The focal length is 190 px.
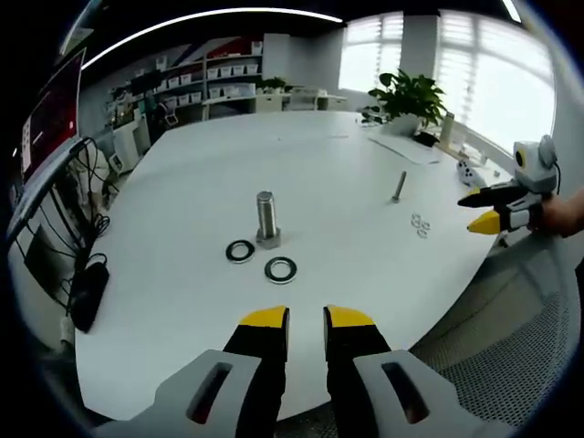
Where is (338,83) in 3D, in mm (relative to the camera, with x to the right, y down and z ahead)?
(717, -2782, 3091)

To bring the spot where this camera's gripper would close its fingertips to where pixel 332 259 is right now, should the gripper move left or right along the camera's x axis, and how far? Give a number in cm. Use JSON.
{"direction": "right", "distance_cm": 3.9}

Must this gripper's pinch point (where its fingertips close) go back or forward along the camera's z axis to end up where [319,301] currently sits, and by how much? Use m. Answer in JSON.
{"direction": "forward", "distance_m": 0.064}

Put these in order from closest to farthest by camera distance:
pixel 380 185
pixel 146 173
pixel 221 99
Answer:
pixel 380 185, pixel 146 173, pixel 221 99

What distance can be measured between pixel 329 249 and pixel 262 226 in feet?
0.292

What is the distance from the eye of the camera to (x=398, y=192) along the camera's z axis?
0.321 m

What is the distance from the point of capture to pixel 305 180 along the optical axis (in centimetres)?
37.5

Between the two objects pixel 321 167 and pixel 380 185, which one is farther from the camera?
pixel 321 167

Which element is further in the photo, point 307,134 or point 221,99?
point 221,99

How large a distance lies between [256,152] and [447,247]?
0.485 meters

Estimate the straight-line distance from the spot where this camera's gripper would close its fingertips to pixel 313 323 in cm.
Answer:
6.6

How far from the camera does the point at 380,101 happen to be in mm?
774

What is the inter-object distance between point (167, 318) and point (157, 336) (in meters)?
0.026

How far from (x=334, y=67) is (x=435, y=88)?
3221mm

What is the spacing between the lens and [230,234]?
0.257m

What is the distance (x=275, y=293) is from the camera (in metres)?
0.194

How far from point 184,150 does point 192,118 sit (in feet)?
10.975

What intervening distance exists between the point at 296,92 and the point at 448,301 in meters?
3.362

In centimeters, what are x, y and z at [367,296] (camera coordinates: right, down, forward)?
(7.0, 8.0, 19.3)

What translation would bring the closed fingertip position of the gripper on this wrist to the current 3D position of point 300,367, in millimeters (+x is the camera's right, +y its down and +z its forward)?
(0, 76, 11)

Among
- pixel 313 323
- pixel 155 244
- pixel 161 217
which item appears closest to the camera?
pixel 313 323

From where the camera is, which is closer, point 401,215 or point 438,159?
point 401,215

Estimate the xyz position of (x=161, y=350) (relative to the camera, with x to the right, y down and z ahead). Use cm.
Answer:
(-14.5, 13.0, 12.3)

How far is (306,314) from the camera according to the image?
0.177m

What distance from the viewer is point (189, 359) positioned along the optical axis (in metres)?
0.125

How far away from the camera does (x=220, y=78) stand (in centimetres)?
250.7

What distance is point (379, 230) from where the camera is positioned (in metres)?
0.274
